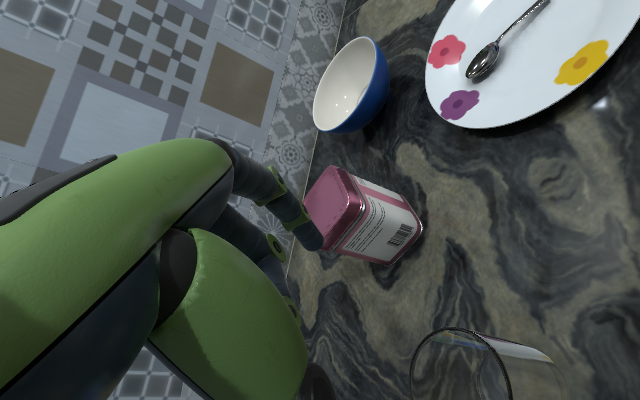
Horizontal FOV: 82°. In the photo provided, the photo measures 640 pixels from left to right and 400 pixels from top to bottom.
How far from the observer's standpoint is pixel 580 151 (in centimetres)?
31.6

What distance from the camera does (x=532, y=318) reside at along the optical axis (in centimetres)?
30.9

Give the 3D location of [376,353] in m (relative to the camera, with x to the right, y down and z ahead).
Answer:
(0.067, 0.182, 0.437)

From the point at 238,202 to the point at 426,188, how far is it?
1.035ft

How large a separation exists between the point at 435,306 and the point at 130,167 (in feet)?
1.204

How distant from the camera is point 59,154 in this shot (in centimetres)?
48.3

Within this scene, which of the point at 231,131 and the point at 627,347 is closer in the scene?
the point at 627,347

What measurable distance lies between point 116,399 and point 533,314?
0.524 metres

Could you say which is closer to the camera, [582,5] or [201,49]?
[582,5]

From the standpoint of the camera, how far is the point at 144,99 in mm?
545

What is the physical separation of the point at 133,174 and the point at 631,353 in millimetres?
326

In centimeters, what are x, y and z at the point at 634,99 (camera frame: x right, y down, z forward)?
(25.1, -8.0, 29.4)

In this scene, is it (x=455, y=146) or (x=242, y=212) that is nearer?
(x=455, y=146)

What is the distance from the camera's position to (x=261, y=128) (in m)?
0.649

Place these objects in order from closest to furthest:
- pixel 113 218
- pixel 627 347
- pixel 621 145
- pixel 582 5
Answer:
pixel 113 218 → pixel 627 347 → pixel 621 145 → pixel 582 5

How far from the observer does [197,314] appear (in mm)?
76

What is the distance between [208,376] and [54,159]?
520mm

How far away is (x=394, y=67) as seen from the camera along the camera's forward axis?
1.872 feet

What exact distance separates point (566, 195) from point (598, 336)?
11.3cm

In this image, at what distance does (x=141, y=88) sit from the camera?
544mm

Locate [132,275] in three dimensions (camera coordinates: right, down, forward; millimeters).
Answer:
(-33, 13, 65)

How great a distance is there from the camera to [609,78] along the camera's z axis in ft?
1.029

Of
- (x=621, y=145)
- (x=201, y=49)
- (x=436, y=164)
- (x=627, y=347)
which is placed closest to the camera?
(x=627, y=347)
